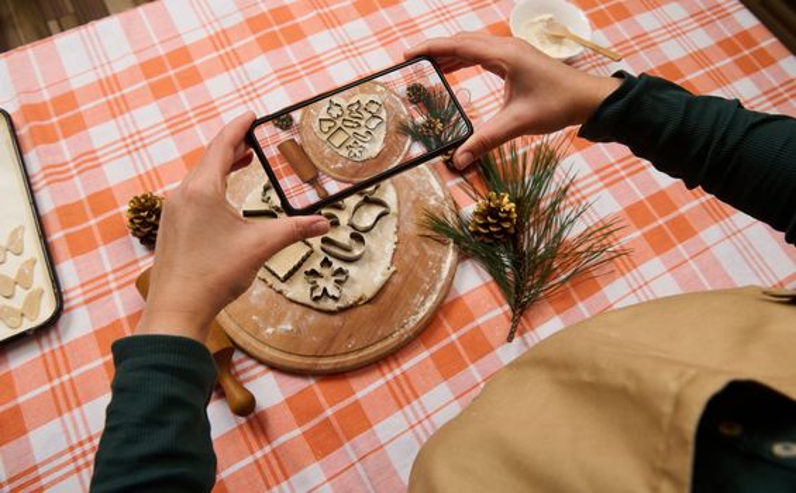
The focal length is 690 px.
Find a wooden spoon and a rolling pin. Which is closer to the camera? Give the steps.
Wooden spoon: at (578, 40), depth ≈ 106.0 cm
Rolling pin: at (220, 358), depth ≈ 81.9 cm
Comparison: 81.9 < 106.0
Answer: rolling pin
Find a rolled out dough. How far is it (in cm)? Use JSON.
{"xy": [340, 241], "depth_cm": 88.5}
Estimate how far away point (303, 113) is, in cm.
81.7
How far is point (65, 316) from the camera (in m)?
0.874
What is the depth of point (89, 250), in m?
0.913
